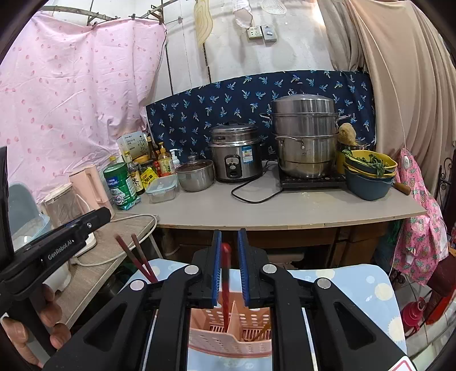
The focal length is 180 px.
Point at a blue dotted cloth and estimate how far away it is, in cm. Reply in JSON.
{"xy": [366, 284], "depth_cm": 26.8}
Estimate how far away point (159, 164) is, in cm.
96.2
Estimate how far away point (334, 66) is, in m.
0.75
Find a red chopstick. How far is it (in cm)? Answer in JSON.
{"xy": [138, 264], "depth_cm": 21.4}
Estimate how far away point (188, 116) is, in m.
1.02
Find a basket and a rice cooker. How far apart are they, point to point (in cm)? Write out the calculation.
Basket: at (208, 336), depth ~ 17.1 cm
Rice cooker: at (235, 143), depth ~ 75.0 cm
Gap in the image plane ~ 40.0 cm
Depth gap = 75.0 - 17.1 = 57.9 cm
Total distance = sqrt(gap in the image plane**2 + depth gap**2) = sqrt(40.0**2 + 57.9**2) = 70.4 cm
